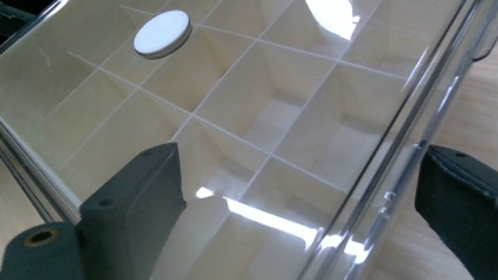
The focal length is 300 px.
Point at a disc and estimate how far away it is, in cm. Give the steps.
Pixel: (161, 33)
Endpoints: (136, 50), (189, 19)
Span in pixels = sqrt((189 - 136)^2 + (50 - 19)^2) = 61 px
Physical span ≈ 3.3 cm
Depth = focal length * physical span / span in pixels = 300 * 3.3 / 61 = 16.2 cm
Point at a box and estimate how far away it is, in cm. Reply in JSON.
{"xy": [269, 106], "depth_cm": 21.7}
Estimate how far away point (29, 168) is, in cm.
13.3
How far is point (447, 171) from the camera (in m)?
0.082
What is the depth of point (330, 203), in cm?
14.5
